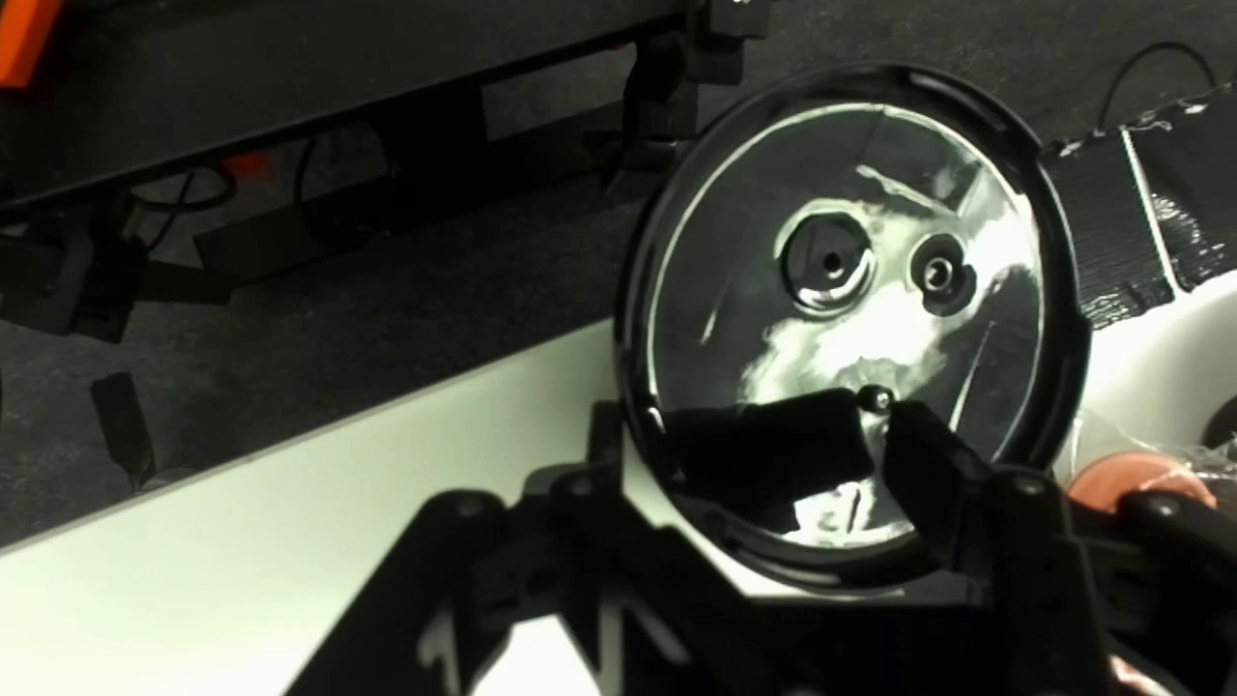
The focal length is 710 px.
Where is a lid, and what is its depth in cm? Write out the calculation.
Position in the image: (852, 269)
Edge pixels: (798, 78), (897, 578)
Size in pixels = √((897 − 798)² + (578 − 78)²) = 510 px
Real size ≈ 11.4 cm
Depth = focal length × real size ÷ size in pixels = 710 × 11.4 ÷ 510 = 15.9 cm
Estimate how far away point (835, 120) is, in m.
0.155
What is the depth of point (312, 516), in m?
0.170
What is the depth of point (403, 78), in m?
0.200
